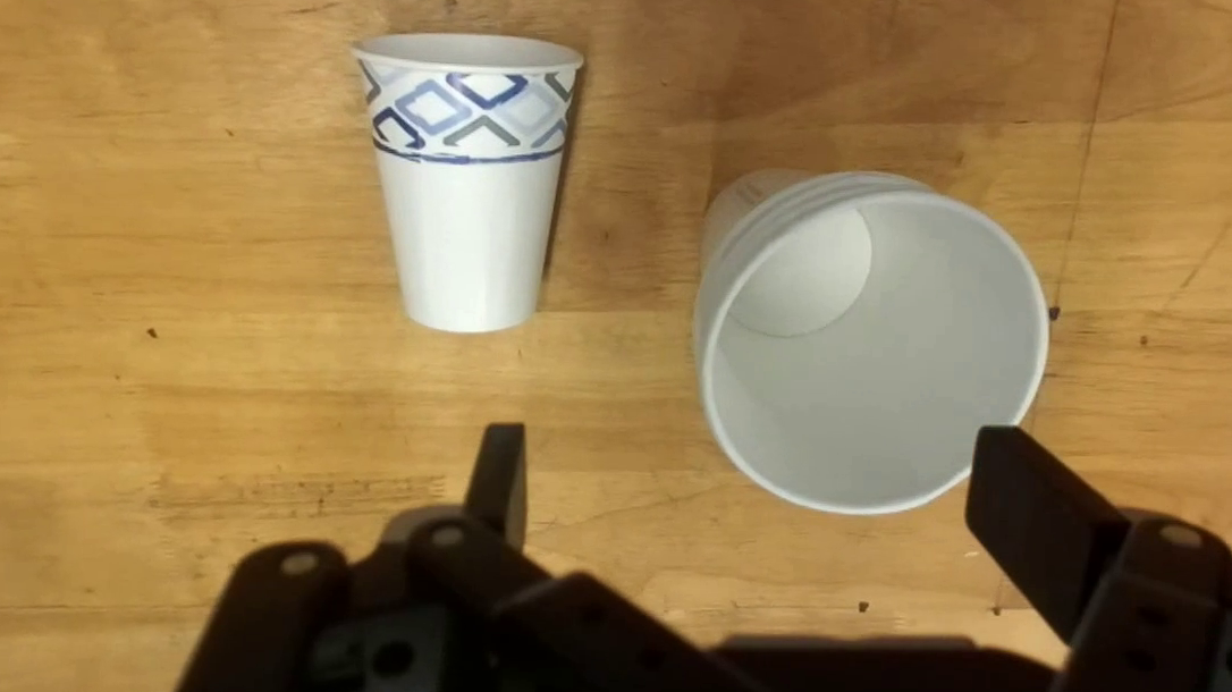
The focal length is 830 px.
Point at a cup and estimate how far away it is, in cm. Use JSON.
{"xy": [467, 92], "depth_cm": 25.4}
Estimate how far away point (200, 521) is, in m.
0.393
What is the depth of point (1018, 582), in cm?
14.4
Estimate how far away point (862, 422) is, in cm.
25.8
